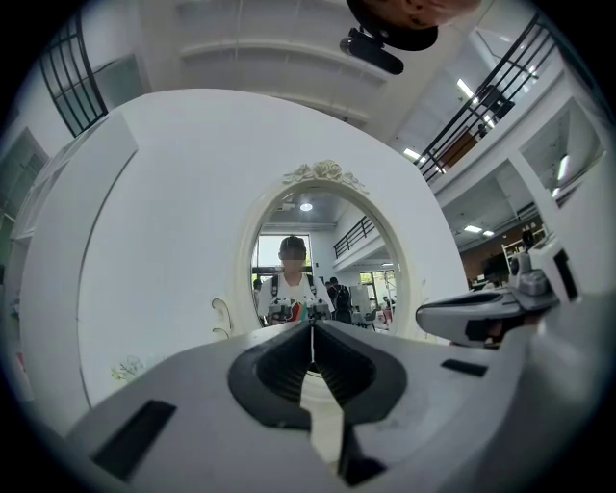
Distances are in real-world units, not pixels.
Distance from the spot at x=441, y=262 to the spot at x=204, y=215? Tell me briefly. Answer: Best guess: 35.1 inches.
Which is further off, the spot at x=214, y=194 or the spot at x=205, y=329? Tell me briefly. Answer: Probably the spot at x=214, y=194.
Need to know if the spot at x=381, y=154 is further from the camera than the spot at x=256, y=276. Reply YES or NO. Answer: YES.
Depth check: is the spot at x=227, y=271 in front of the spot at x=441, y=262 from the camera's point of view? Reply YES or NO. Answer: YES.
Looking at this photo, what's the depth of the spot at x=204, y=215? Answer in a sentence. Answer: I'd say 13.3 inches.
